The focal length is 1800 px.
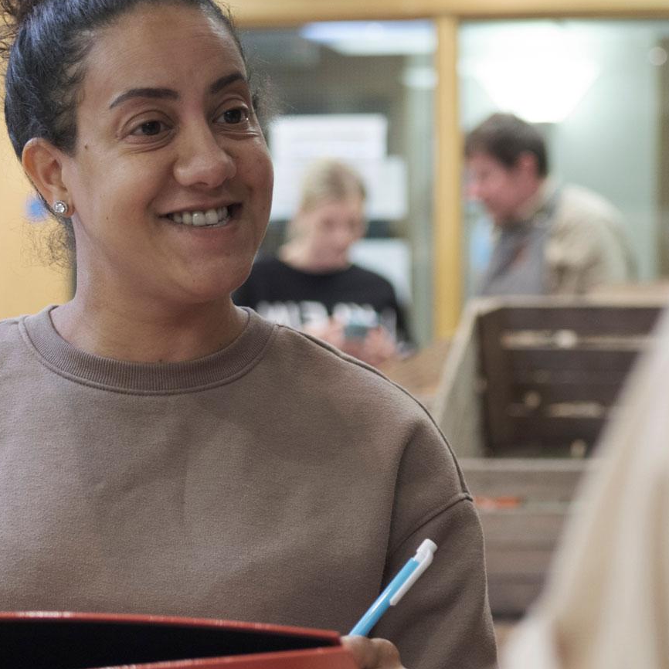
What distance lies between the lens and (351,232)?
5248mm

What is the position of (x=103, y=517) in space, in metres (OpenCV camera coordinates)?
(-0.17, 0.14, 1.32)

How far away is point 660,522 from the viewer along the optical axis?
0.49m

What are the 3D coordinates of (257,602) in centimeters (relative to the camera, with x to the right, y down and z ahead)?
(-6, 19, 129)

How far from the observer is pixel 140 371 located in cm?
139

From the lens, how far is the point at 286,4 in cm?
651

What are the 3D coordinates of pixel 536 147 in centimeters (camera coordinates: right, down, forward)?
(58, -53, 520)

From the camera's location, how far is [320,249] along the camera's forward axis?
5.25 meters

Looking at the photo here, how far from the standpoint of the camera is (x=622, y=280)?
17.7ft

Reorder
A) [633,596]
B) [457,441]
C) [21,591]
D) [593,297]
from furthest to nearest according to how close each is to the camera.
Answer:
1. [593,297]
2. [457,441]
3. [21,591]
4. [633,596]

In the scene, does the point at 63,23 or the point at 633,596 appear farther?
the point at 63,23

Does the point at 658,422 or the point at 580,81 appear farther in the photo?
the point at 580,81

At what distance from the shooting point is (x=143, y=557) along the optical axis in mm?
1308

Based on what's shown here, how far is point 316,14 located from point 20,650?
221 inches

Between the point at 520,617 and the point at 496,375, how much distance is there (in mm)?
654

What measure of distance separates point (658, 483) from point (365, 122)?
6124mm

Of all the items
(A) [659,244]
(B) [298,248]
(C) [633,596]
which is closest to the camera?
(C) [633,596]

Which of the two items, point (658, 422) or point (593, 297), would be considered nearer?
point (658, 422)

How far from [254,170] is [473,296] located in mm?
4947

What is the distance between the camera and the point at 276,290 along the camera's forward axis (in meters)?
5.21

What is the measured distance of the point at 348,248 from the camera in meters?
5.43

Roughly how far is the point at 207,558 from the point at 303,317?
12.7ft

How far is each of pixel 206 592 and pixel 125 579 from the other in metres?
0.06
